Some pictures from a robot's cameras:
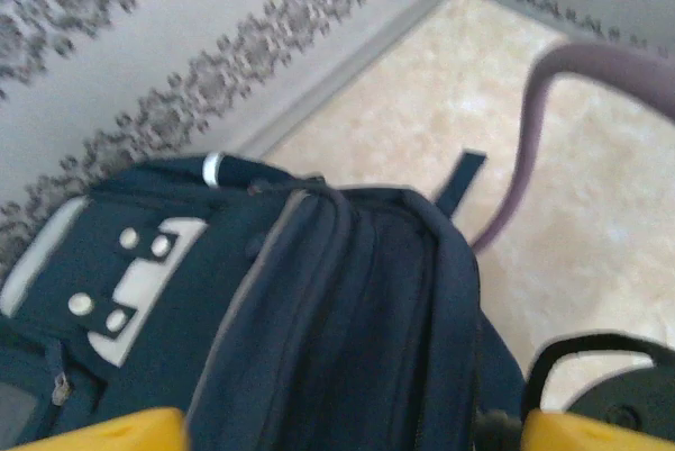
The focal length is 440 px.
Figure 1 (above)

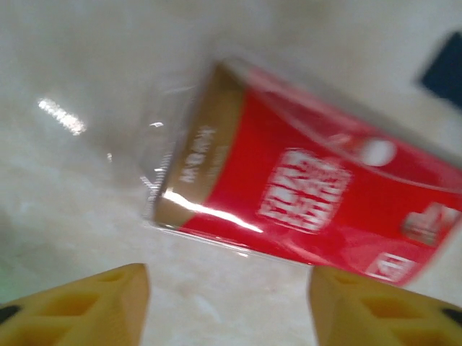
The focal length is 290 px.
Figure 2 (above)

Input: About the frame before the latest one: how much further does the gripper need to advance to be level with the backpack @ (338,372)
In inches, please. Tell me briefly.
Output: 3.0 in from the fingertips.
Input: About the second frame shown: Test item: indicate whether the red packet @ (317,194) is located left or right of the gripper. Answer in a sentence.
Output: The answer is right.
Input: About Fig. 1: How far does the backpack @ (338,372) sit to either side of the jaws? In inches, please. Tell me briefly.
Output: 0.3 in left to line up with the backpack @ (338,372).
